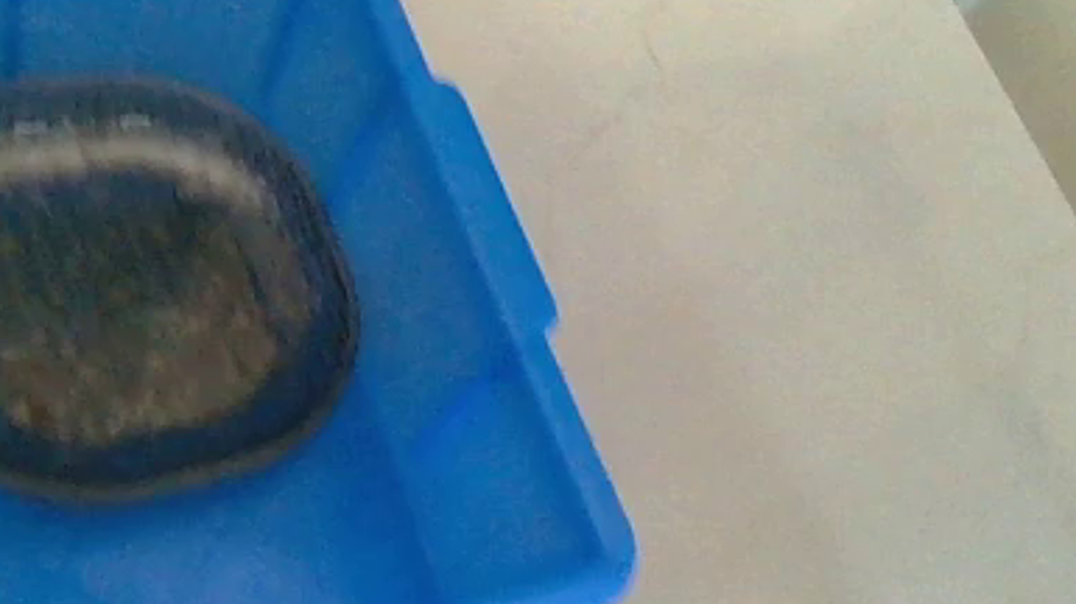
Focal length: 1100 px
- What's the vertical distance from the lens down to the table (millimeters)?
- 341 millimetres
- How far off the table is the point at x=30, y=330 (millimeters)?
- 17 millimetres
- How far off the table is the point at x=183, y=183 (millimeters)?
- 26 millimetres
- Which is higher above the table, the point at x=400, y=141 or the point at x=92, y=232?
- The point at x=400, y=141
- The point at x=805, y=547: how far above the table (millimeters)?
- 0 millimetres
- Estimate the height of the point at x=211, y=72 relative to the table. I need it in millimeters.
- 33 millimetres
